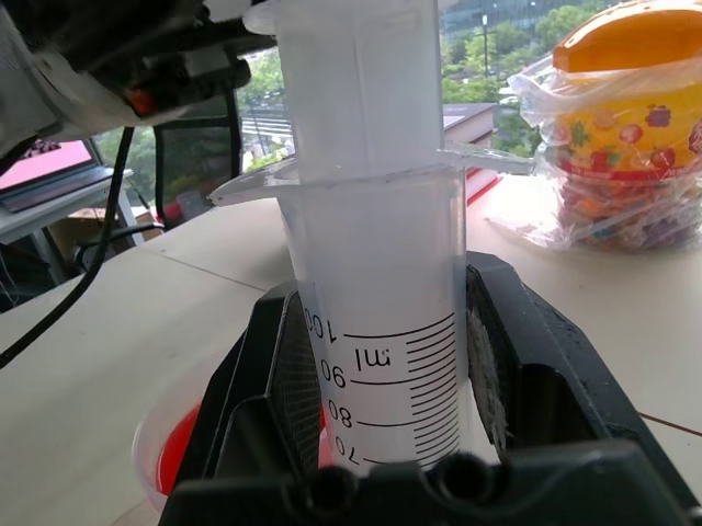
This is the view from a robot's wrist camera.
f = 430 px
From the viewpoint of this photo, pixel (49, 71) is 16.8cm away.
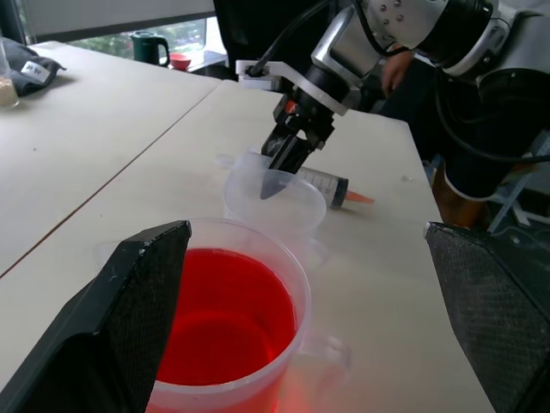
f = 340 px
From the viewpoint of this photo, pixel (144, 235) is 8.2cm away.
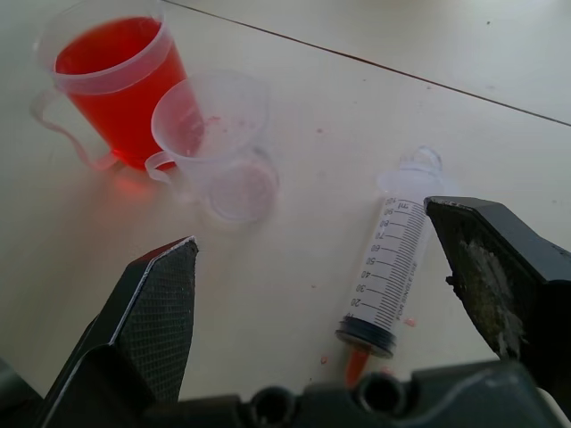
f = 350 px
From the viewpoint of this photo, pixel (116, 193) is 28.1cm away.
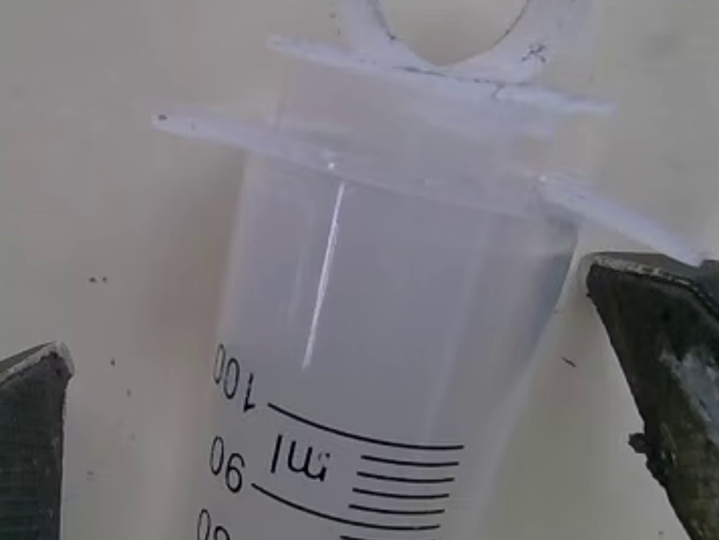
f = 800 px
From the viewpoint of this photo, pixel (236, 325) is 8.7cm away.
